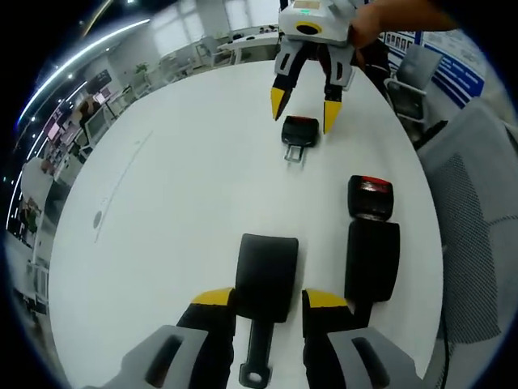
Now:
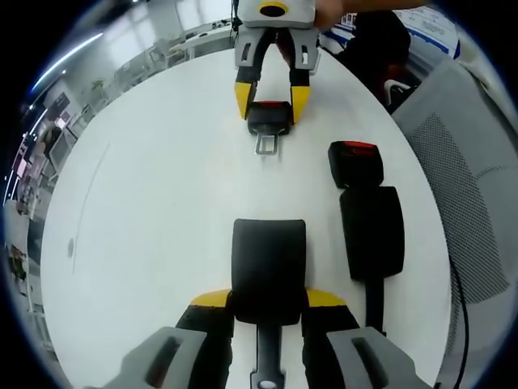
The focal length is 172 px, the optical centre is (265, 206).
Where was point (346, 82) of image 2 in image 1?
[379, 109]
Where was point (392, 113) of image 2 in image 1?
[417, 149]
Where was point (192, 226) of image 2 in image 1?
[215, 222]
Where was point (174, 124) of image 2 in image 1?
[212, 125]
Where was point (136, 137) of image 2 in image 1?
[174, 129]
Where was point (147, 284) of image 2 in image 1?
[163, 264]
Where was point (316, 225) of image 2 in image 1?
[323, 243]
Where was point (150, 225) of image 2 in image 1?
[177, 214]
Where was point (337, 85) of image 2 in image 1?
[370, 111]
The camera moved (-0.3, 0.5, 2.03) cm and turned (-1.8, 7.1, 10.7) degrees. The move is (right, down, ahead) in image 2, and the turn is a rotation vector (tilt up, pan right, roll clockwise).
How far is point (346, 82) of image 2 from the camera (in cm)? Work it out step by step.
Match in image 1: (379, 109)
Lens distortion: too large to triangulate
Depth: about 24.3 cm
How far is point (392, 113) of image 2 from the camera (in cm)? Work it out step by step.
Match in image 1: (417, 149)
Lens distortion: too large to triangulate
Depth: about 20.3 cm
